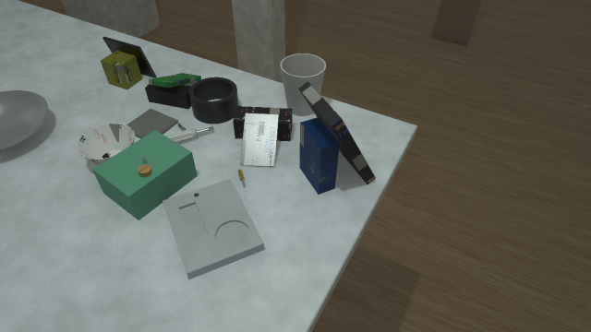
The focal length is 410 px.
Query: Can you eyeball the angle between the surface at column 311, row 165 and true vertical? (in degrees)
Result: 0
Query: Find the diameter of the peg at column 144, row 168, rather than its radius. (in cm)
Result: 2
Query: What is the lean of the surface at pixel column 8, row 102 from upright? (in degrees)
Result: 45
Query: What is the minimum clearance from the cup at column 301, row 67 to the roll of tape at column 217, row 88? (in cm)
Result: 9
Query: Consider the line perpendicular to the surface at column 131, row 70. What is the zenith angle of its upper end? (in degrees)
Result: 90
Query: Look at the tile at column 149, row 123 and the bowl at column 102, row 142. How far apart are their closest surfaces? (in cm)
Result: 4
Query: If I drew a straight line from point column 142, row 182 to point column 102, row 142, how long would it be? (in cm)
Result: 18
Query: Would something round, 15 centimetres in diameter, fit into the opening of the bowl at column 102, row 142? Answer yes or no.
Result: no
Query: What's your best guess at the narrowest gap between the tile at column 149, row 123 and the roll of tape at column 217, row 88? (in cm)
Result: 3
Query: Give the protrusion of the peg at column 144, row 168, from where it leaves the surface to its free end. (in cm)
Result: 1
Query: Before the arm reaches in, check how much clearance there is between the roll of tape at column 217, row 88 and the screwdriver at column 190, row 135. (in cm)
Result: 2
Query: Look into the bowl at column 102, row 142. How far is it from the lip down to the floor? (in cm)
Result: 4
